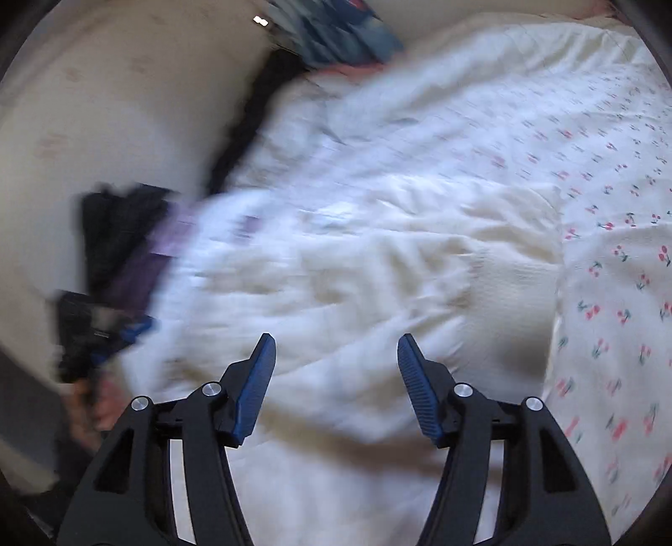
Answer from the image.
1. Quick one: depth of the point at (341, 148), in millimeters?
575 mm
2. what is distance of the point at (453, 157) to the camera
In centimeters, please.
30.6 cm
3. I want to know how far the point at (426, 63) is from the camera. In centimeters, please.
47.7 cm
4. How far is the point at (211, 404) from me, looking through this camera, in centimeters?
6.9 cm
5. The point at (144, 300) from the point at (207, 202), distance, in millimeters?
415 mm
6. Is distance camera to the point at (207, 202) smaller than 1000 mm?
Yes
